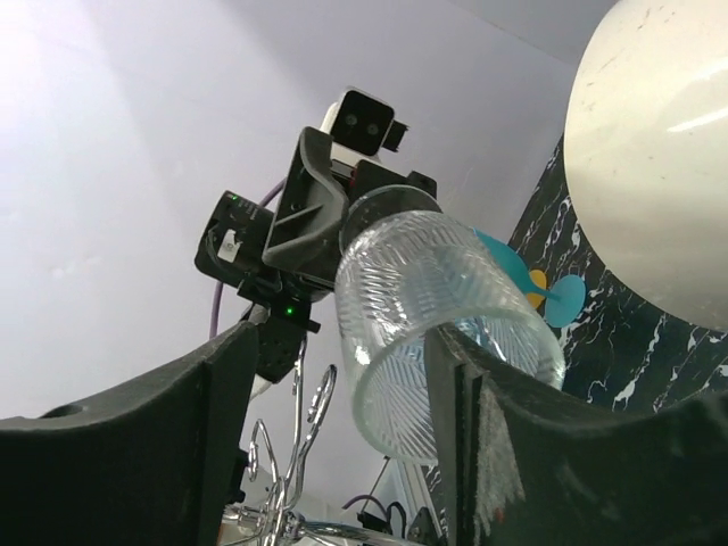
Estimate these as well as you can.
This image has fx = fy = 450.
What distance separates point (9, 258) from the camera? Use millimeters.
Looks like 759 mm.
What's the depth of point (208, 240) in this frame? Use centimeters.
Looks like 35.0 cm.
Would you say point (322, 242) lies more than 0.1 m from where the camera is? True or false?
true
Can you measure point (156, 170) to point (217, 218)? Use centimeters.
~47.8 cm
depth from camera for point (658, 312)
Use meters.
Approximately 0.451 m.
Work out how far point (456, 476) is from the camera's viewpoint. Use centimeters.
Roughly 9.9 cm.
